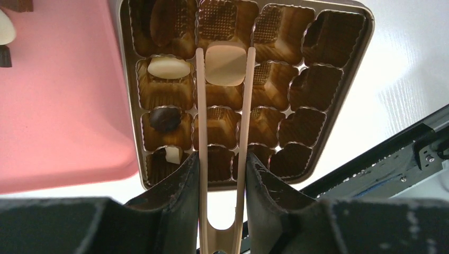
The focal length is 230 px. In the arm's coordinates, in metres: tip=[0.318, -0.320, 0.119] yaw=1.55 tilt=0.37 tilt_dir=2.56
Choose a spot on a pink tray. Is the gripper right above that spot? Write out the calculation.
Pink tray: at (68, 146)
Going straight down, the gripper lands at: (203, 92)
Offset right in the image ~ -0.147 m
Offset up in the image ~ -0.049 m
Image right, in the arm's axes = (cos(yaw), sin(yaw)) = (cos(1.55), sin(1.55)) = (0.021, 1.000)
Image up, in the arm's axes = (-sin(yaw), cos(yaw)) = (-1.000, 0.021)
Move = offset right * image right + offset up * image up = -0.147 * (0.021, 1.000) + (-0.049) * (-1.000, 0.021) = (0.046, -0.148) m
Goal = tip + move = (0.318, -0.320) + (0.046, -0.148) = (0.364, -0.468) m
Length of the move = sqrt(0.046**2 + (-0.148)**2) = 0.155 m
Lined up (within 0.02 m)? 0.155 >= 0.02, so no
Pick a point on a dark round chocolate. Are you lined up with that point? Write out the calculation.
Dark round chocolate: at (164, 116)
Going straight down, the gripper lands at: (203, 92)
Offset right in the image ~ -0.040 m
Offset up in the image ~ -0.009 m
Image right, in the arm's axes = (cos(yaw), sin(yaw)) = (cos(1.55), sin(1.55)) = (0.021, 1.000)
Image up, in the arm's axes = (-sin(yaw), cos(yaw)) = (-1.000, 0.021)
Move = offset right * image right + offset up * image up = -0.040 * (0.021, 1.000) + (-0.009) * (-1.000, 0.021) = (0.008, -0.040) m
Goal = tip + move = (0.318, -0.320) + (0.008, -0.040) = (0.326, -0.360) m
Length of the move = sqrt(0.008**2 + (-0.040)**2) = 0.041 m
Lined up (within 0.02 m)? 0.041 >= 0.02, so no
